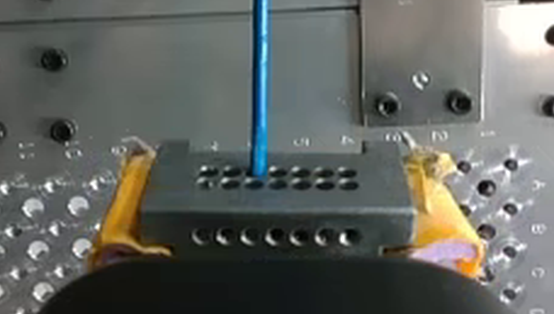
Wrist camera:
the point at (x=516, y=200) distance to camera: 324mm.
the point at (x=234, y=57) depth: 311mm.
lens-to-point at (x=547, y=174) distance: 321mm.
the point at (x=482, y=93) depth value: 308mm.
the point at (x=516, y=96) depth: 313mm.
